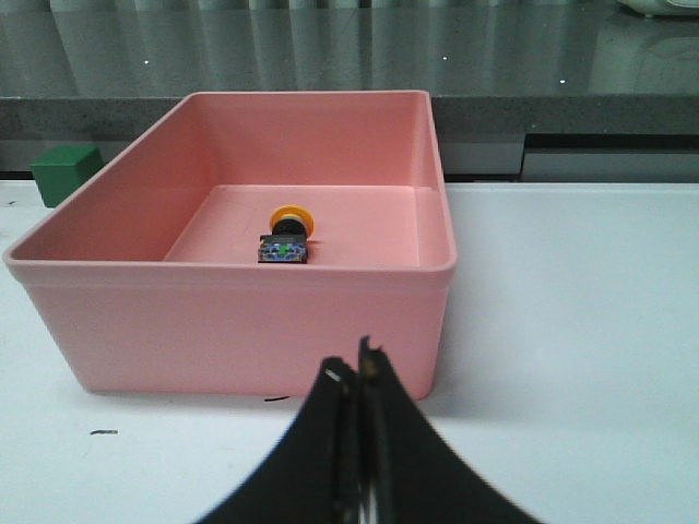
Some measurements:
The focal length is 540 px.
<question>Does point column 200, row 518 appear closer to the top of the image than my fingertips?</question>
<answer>No.</answer>
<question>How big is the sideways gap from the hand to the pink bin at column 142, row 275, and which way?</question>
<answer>The off-center distance of the pink bin at column 142, row 275 from the gripper centerline is 10.8cm left.</answer>
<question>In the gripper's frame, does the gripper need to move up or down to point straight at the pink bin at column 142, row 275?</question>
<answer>In the tool frame, pointing straight at the pink bin at column 142, row 275 requires the gripper to move down.</answer>
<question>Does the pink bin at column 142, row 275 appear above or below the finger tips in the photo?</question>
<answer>The pink bin at column 142, row 275 appears above the finger tips in the photo.</answer>
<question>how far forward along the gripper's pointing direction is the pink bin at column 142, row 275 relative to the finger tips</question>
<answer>Along the gripper's pointing direction, the pink bin at column 142, row 275 lies ahead of the fingertips by 15.5cm.</answer>
